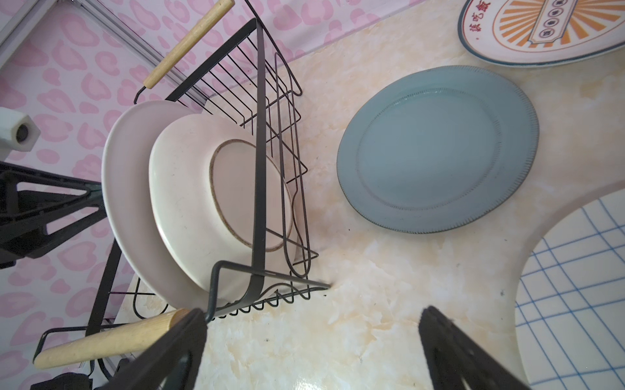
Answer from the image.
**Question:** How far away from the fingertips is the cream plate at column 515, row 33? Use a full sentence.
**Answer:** Distance from the claw tips to the cream plate at column 515, row 33 is estimated at 40.3 cm.

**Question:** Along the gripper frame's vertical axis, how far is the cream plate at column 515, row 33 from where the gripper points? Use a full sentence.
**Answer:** The up/down offset of the cream plate at column 515, row 33 from the tool axis, in the gripper's own frame, is 13.7 cm up.

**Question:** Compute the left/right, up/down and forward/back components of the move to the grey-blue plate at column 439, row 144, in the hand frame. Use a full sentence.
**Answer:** The TCP reaches the grey-blue plate at column 439, row 144 after a tool-frame translation of 16.6 cm right, 1.9 cm up and 21.1 cm forward.

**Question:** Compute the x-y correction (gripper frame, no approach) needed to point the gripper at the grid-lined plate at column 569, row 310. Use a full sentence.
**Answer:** The in-plane displacement from the gripper axis to the grid-lined plate at column 569, row 310 amounts to 21.0 cm right and 6.9 cm down.

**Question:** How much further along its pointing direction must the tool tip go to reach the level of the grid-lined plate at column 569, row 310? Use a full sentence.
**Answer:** Measured along the approach axis, the fingertips are short of the grid-lined plate at column 569, row 310 by 5.4 cm.

